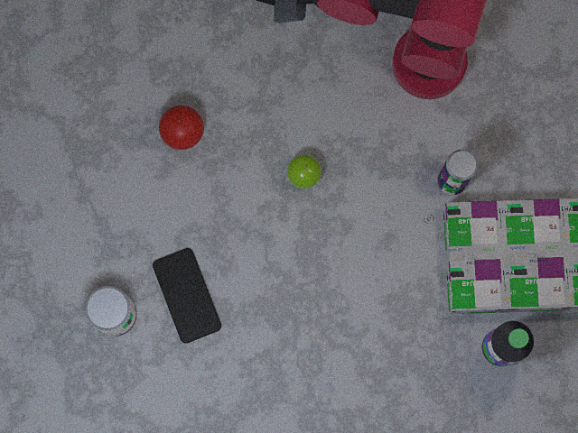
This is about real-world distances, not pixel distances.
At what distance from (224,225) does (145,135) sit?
214 mm

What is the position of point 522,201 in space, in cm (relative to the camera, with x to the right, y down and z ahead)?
(40.0, -2.6, 226.1)

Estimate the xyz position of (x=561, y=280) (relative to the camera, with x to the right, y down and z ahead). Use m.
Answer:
(0.461, 0.109, 2.236)

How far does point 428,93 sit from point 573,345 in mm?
504

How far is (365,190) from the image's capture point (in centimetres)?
231.7

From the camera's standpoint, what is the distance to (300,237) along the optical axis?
2.30 m

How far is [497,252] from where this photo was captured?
2245mm

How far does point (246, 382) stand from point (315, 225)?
298mm

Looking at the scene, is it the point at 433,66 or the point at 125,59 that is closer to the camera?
the point at 433,66

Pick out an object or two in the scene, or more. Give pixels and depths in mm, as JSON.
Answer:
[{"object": "phone", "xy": [186, 295], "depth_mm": 2274}]

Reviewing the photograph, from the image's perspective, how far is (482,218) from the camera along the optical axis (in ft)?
7.40

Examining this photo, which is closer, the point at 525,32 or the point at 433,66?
the point at 433,66

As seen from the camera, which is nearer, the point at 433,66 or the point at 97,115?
the point at 433,66

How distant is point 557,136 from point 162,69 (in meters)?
0.71

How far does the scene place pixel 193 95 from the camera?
2.35m

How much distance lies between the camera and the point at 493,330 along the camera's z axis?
218.6 cm

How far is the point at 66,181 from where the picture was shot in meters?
2.32

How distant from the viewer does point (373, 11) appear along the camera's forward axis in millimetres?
2101
